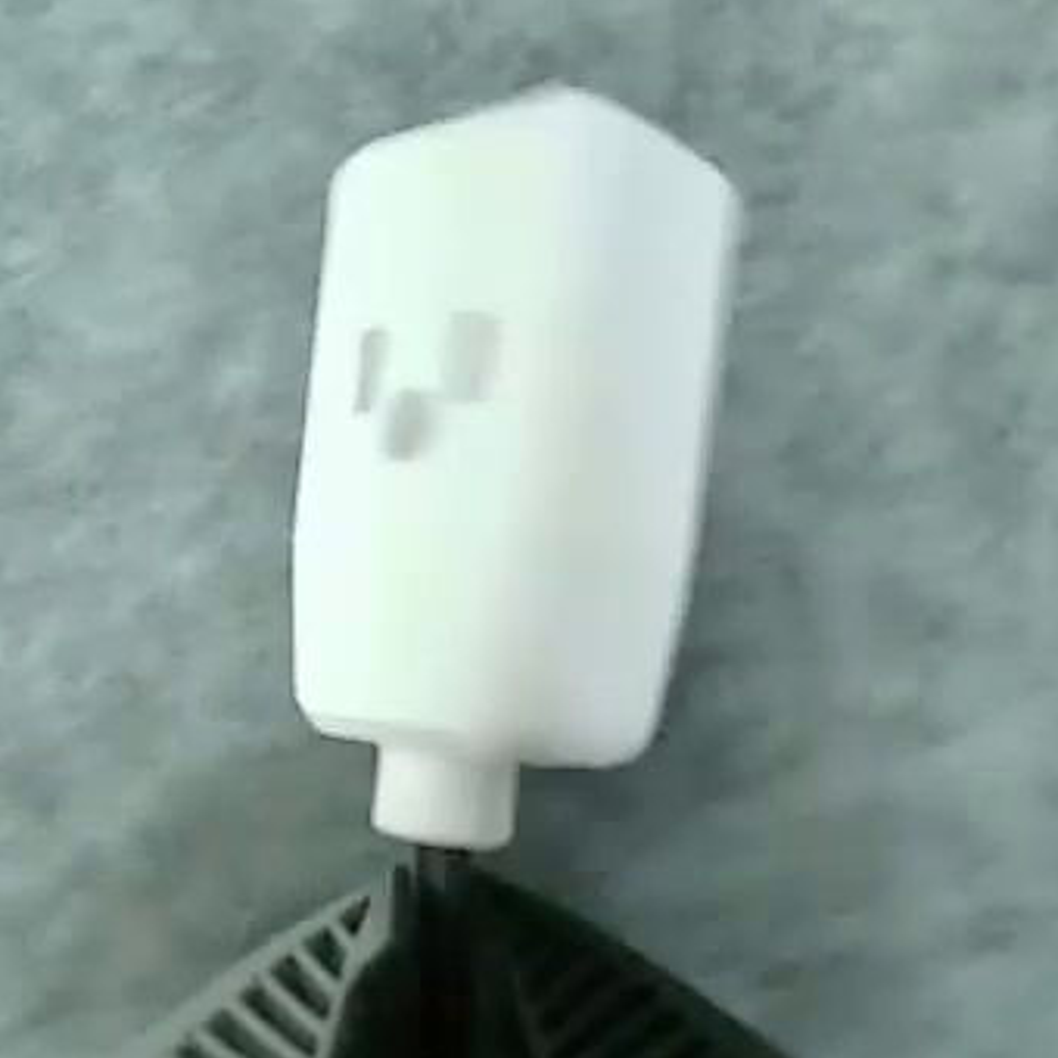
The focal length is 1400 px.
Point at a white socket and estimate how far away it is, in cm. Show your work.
Pixel: (502, 440)
Edge pixels: (463, 849), (547, 91)
Size in the image = sqrt((547 - 463)**2 + (849 - 91)**2) = 763 px
Actual size ~ 5.7 cm
Depth = focal length * actual size / size in the image = 1400 * 5.7 / 763 = 10.5 cm
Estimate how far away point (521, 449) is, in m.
0.10
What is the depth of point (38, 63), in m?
0.15
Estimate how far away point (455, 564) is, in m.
0.10
